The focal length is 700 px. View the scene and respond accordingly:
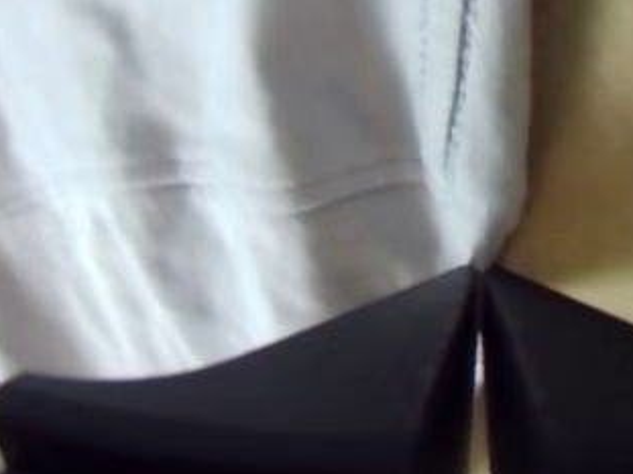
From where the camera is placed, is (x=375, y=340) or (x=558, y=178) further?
(x=558, y=178)

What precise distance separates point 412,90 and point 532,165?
22 mm

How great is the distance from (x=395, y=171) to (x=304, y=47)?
0.025 meters

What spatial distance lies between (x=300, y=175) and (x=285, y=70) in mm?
18

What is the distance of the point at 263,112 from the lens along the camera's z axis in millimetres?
114

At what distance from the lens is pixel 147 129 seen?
0.138 m

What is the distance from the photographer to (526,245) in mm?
110

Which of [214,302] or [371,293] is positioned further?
[214,302]

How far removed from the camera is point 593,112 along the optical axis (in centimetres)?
9.7

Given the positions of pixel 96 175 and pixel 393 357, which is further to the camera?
pixel 96 175

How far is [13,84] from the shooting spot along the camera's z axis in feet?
0.502

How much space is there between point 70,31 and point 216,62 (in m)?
0.041

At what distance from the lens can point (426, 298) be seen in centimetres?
8.8

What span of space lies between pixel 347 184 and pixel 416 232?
0.014 metres

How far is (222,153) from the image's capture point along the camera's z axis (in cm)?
12.7

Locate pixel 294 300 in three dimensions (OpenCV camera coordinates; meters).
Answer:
(-0.004, 0.012, 0.129)

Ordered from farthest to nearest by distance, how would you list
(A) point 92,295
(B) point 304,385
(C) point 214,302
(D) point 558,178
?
(A) point 92,295, (C) point 214,302, (D) point 558,178, (B) point 304,385

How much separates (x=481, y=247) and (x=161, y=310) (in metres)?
0.073

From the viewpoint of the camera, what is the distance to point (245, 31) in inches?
4.29

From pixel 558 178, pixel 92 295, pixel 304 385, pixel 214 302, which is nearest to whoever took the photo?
pixel 304 385

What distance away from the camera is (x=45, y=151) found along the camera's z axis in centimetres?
15.6

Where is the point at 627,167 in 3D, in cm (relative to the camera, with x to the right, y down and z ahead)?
(4.7, -1.0, 9.8)

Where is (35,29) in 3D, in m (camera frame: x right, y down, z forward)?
(-0.064, -0.042, 0.143)
